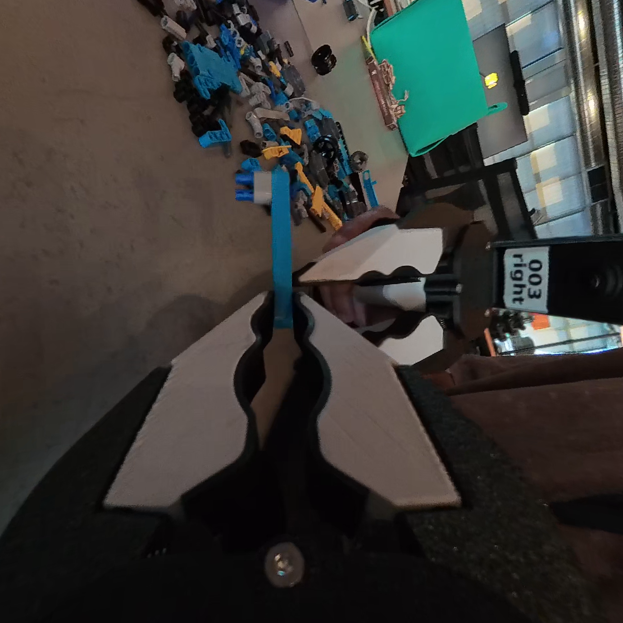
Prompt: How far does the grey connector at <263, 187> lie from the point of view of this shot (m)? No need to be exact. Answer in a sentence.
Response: From the viewpoint of this photo, the grey connector at <263, 187> is 0.16 meters away.

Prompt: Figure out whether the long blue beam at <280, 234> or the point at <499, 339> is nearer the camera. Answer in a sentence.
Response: Of the long blue beam at <280, 234> and the point at <499, 339>, the one nearer the lens is the long blue beam at <280, 234>.

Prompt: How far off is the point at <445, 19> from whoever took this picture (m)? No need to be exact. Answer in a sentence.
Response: The camera is separated from the point at <445, 19> by 1.13 meters.

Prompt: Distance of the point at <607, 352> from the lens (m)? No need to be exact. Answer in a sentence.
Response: The distance between the lens and the point at <607, 352> is 0.37 meters.

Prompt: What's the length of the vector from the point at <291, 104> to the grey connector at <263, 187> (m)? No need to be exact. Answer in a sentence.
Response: Between the point at <291, 104> and the grey connector at <263, 187>, the distance is 0.27 meters.

